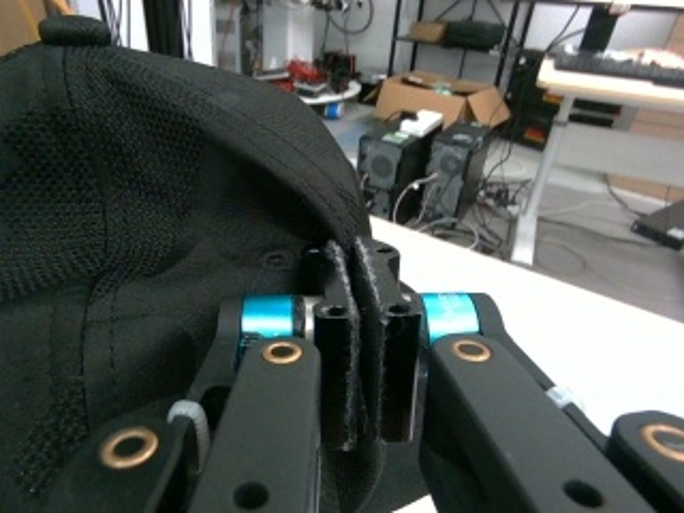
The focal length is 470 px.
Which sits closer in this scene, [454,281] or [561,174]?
[454,281]

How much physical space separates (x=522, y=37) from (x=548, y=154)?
152.0cm

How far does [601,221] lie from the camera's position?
2.041 m

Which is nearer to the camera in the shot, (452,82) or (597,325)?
(597,325)

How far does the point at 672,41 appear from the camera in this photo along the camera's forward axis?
7.075ft

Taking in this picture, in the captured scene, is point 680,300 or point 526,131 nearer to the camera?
point 680,300

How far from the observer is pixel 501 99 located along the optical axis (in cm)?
267.5

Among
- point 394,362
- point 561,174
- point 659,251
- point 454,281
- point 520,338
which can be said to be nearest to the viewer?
point 394,362

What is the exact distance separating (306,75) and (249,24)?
0.528 metres

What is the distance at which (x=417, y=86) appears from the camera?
8.768ft

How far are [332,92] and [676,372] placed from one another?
2884 mm

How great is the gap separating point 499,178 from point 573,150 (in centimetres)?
52.5

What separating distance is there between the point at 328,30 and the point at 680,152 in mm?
2456

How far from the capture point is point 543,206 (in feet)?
6.963

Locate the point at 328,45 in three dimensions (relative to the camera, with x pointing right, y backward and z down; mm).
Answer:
(-107, -3386, -1538)

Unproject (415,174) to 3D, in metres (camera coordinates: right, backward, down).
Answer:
(0.266, -1.742, -0.303)

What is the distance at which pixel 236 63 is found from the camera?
2934mm

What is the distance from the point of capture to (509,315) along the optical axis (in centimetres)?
40.7

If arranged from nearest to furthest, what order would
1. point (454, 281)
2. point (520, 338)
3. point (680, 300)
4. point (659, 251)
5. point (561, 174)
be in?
point (520, 338), point (454, 281), point (680, 300), point (659, 251), point (561, 174)

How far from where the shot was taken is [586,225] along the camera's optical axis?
1994 mm

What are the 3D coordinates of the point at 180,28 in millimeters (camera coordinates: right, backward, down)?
(-471, -1310, -665)

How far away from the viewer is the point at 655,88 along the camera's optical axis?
1287mm

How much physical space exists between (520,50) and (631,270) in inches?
61.30
